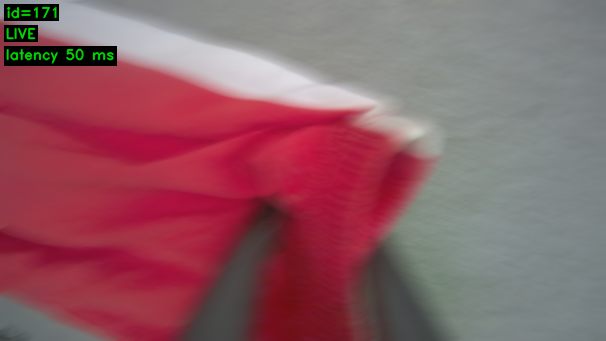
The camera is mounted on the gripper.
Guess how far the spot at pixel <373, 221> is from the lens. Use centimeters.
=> Approx. 7.9cm
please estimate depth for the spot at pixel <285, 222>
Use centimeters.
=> Approx. 8.9cm
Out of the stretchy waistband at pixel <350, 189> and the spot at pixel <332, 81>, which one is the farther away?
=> The spot at pixel <332, 81>
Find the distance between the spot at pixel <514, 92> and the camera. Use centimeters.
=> Approx. 8.8cm
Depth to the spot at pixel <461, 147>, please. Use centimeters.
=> Approx. 9.1cm
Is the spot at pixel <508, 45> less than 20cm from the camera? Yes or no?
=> Yes
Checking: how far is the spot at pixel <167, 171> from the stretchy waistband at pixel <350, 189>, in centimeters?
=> Approx. 7.3cm
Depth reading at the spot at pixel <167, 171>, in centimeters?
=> Approx. 9.4cm
